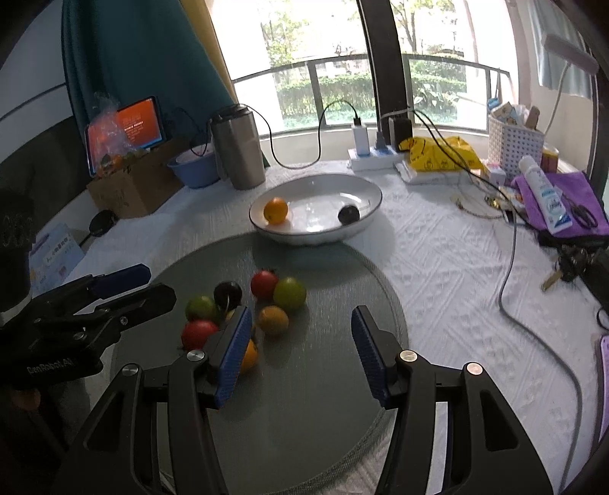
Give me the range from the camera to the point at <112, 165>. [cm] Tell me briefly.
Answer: In this image, the depth of the point at <112, 165> is roughly 39.0 centimetres.
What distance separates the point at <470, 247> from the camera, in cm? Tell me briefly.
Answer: From where the picture was taken, the point at <470, 247> is about 21.5 centimetres away.
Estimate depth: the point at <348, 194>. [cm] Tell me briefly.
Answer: Along the camera's viewing axis, the point at <348, 194> is 34.5 centimetres out.
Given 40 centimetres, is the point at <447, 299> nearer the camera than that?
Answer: Yes
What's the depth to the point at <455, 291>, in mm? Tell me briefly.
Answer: From the lens, the point at <455, 291> is about 181 millimetres away.
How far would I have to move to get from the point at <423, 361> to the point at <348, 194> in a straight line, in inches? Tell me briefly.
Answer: Going straight from the point at <423, 361> to the point at <348, 194> covers 11.9 inches.
